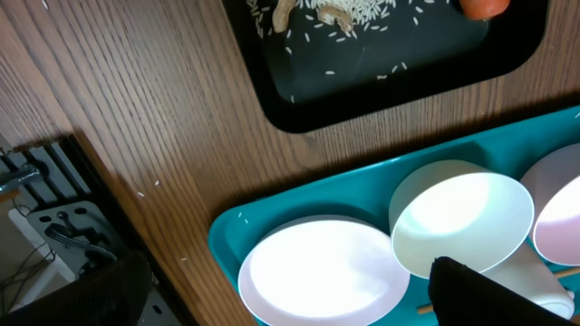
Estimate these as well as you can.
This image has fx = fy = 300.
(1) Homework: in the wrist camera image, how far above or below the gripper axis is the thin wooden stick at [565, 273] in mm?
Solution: 190 millimetres down
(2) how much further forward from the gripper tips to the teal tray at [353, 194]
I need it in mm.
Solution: About 176 millimetres
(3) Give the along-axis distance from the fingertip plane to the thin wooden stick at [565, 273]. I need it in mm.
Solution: About 178 millimetres
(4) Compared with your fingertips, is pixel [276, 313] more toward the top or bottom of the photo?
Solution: Bottom
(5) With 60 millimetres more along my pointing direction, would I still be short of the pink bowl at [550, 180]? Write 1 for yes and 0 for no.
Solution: 1
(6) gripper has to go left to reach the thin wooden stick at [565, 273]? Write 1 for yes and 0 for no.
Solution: 0
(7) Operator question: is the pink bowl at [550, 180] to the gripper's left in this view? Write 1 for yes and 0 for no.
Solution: 0
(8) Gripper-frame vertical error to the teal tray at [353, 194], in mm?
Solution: 82 millimetres down
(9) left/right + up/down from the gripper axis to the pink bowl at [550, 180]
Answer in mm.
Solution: 217 millimetres right, then 47 millimetres down
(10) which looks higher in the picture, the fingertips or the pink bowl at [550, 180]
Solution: The pink bowl at [550, 180]
